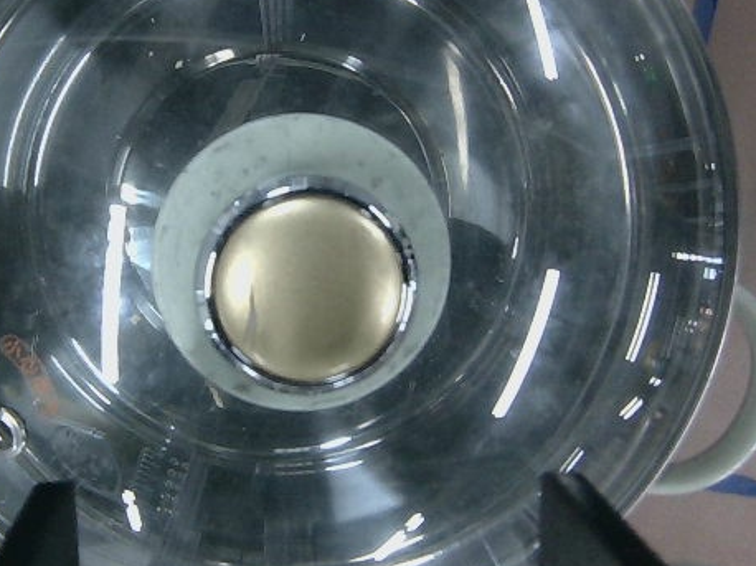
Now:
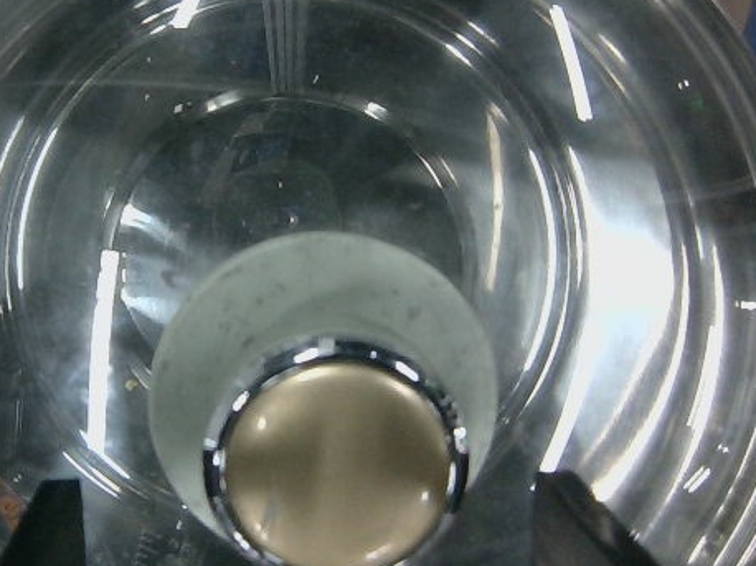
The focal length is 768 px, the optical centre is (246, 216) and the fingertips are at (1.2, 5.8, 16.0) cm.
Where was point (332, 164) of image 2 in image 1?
[318, 109]
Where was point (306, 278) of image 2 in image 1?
[284, 151]
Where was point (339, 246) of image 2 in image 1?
[312, 124]
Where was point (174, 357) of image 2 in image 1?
[172, 222]
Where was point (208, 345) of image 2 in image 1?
[202, 212]
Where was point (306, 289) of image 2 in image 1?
[284, 161]
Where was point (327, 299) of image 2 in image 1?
[302, 167]
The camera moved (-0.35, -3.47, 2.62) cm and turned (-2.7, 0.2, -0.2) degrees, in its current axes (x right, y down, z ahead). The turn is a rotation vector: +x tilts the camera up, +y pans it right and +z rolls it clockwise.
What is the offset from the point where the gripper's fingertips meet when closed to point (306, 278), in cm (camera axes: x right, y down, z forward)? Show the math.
Match in image 1: (284, 151)
Lens distortion: small
With the camera's turn undone = (284, 151) rotated by (2.7, -0.2, 0.2) degrees = (282, 115)
Shift in y = 115 - 278 = -163 px
Pixels from centre = 115 - 216 = -101 px
Depth = (focal length * move down - pixels from centre * move ahead) / shift = (768 * (-3.47) - (-101) * 2.62) / (-163) = (-2664.96 - (-264.62)) / (-163) = -2400.34 / (-163) = 14.7 cm
Right of the camera = (x - centre x) * depth / focal length = (306 - 246) * 14.7 / 768 = 1.1 cm
Down from the camera = (y - centre y) * depth / focal length = (278 - 216) * 14.7 / 768 = 1.2 cm
From the fingertips = (right, down, depth) - fingertips = (1.1, 1.2, 14.7) - (1.2, 5.8, 16.0) = (-0.1, -4.6, -1.3) cm
Between the fingers? no
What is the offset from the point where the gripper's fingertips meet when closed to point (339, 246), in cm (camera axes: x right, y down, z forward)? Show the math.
Match in image 1: (312, 124)
Lens distortion: small
With the camera's turn undone = (312, 124) rotated by (2.7, -0.2, 0.2) degrees = (310, 87)
Shift in y = 87 - 246 = -159 px
Pixels from centre = 87 - 216 = -129 px
Depth = (focal length * move down - pixels from centre * move ahead) / shift = (768 * (-3.47) - (-129) * 2.62) / (-159) = (-2664.96 - (-337.98)) / (-159) = -2326.98 / (-159) = 14.6 cm
Right of the camera = (x - centre x) * depth / focal length = (339 - 246) * 14.6 / 768 = 1.8 cm
Down from the camera = (y - centre y) * depth / focal length = (246 - 216) * 14.6 / 768 = 0.6 cm
From the fingertips = (right, down, depth) - fingertips = (1.8, 0.6, 14.6) - (1.2, 5.8, 16.0) = (0.6, -5.2, -1.4) cm
Between the fingers? no
